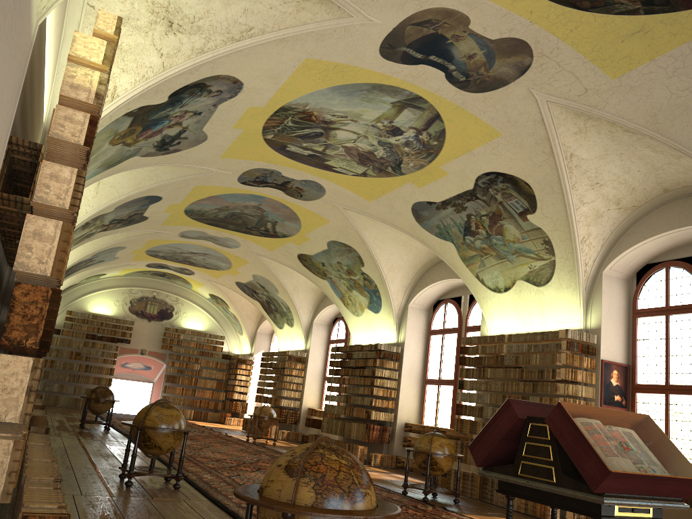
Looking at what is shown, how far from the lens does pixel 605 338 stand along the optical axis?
1299 cm

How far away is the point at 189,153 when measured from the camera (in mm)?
13783

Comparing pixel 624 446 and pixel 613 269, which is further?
pixel 613 269

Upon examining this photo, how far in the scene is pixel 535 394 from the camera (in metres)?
14.1

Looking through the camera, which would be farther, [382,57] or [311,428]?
[311,428]

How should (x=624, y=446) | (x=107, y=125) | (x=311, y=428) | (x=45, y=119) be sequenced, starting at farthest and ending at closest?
1. (x=311, y=428)
2. (x=107, y=125)
3. (x=45, y=119)
4. (x=624, y=446)

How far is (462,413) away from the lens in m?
15.0

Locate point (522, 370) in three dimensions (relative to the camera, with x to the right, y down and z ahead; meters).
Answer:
(3.97, 2.24, 13.52)

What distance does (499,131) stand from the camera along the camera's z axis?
11642mm

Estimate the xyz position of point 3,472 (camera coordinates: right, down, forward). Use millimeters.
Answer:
(-2522, 1480, 4407)

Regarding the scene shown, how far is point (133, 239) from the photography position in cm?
2313

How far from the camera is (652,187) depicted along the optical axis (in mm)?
11920

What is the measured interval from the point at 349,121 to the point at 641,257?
7.00 metres

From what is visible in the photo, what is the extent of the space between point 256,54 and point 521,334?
8.59 meters

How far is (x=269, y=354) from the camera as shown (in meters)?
28.5

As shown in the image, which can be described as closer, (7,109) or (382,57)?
(7,109)

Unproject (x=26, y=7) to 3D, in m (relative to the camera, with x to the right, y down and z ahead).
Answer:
(-2.04, -1.68, 3.82)

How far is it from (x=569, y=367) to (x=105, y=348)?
2526 cm

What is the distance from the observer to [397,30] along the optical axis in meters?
9.26

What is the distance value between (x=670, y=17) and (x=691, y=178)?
4084mm

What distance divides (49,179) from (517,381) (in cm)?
1242

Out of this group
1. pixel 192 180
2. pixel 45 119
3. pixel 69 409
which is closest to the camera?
pixel 45 119

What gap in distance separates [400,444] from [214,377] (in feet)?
56.4
